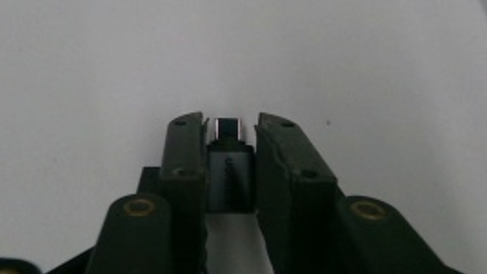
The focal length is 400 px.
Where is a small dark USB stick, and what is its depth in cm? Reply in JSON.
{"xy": [229, 153], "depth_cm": 9.0}
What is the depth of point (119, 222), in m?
0.063
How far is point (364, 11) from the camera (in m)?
0.127
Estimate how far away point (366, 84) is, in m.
0.120
